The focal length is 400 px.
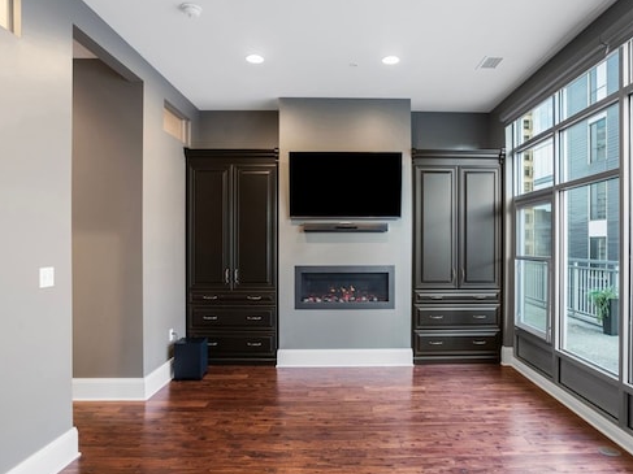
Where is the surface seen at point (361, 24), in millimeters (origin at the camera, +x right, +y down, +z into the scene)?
(347, -1593, 3008)

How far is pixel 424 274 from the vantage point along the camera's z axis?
4.62 meters

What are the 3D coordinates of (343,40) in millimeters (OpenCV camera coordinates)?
(229, -1592, 3274)

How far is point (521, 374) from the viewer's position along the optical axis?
416 centimetres

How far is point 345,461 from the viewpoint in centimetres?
255

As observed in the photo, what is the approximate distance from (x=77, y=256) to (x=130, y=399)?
1.36 m

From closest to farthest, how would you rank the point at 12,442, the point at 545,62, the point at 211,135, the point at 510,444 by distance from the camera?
the point at 12,442, the point at 510,444, the point at 545,62, the point at 211,135

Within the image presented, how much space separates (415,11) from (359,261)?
262 centimetres

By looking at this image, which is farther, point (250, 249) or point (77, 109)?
point (250, 249)

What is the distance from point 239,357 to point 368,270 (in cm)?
178

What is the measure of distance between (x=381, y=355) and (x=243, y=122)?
331cm

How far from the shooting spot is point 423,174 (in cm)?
461

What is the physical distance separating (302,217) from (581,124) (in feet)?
9.26

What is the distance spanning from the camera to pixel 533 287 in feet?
13.7

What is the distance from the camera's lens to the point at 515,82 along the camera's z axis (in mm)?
4032

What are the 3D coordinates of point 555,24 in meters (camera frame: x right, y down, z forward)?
(1.80, -1.60, 2.90)

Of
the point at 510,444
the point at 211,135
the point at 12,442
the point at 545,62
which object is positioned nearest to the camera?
the point at 12,442

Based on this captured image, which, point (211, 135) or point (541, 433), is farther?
point (211, 135)

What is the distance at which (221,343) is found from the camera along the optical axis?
470 centimetres

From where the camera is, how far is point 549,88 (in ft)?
11.6

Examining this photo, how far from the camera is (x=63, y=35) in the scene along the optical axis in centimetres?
273

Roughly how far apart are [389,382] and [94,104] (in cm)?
380
